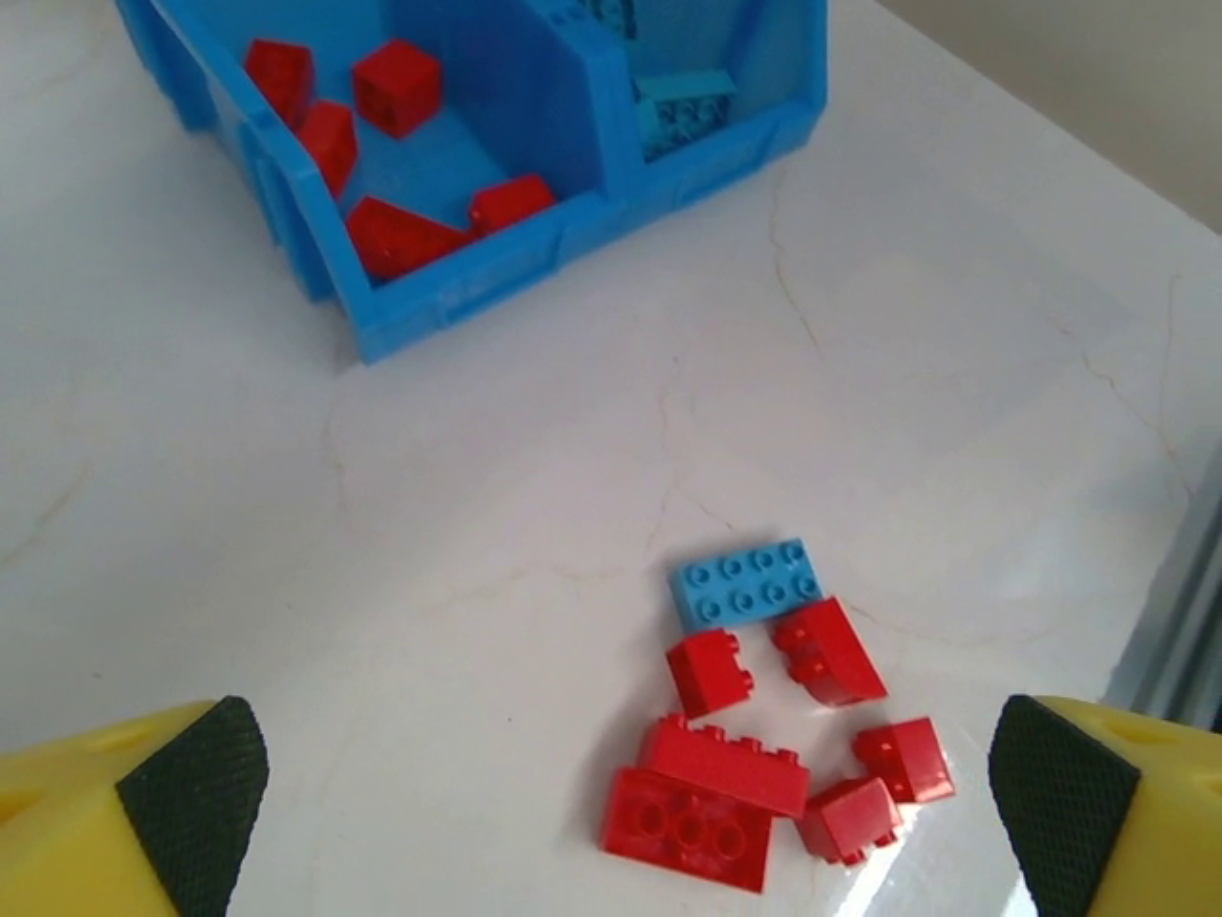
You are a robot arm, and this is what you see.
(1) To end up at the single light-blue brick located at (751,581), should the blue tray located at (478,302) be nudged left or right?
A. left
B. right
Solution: B
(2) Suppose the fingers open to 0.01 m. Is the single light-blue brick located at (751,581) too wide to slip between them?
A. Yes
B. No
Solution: A
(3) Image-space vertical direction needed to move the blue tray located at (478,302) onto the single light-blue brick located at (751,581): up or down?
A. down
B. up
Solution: A
